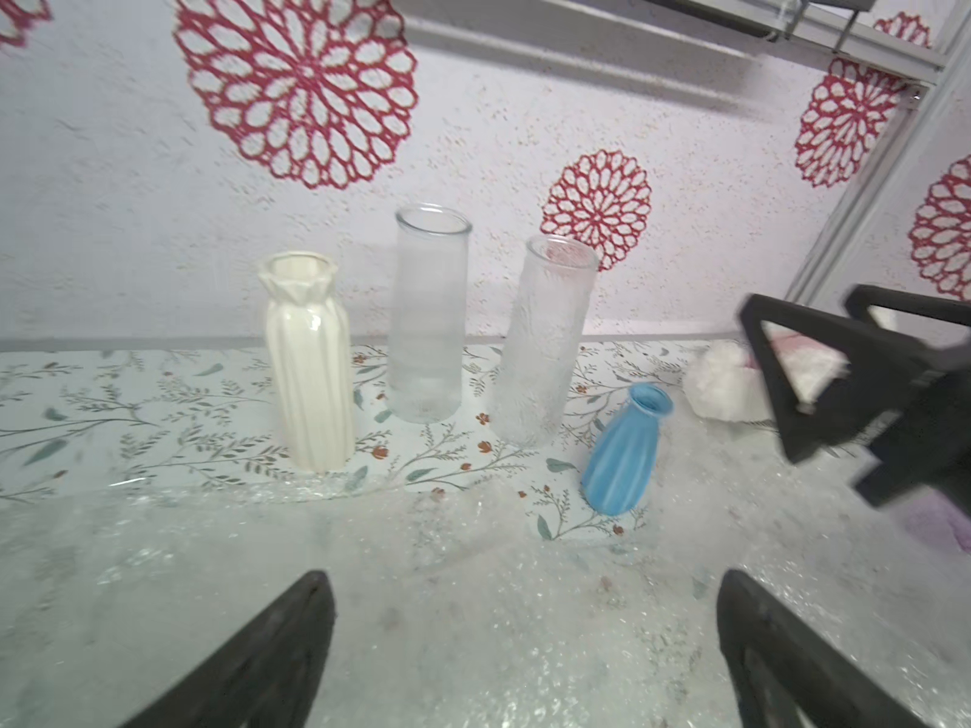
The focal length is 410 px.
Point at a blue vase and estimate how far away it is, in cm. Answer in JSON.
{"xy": [625, 460], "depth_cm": 35.6}
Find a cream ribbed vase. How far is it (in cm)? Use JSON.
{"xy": [311, 372], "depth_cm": 30.1}
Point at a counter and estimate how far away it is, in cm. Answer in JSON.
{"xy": [134, 409], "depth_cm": 38.1}
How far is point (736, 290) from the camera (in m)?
0.722
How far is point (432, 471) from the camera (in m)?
0.393
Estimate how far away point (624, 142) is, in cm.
51.6
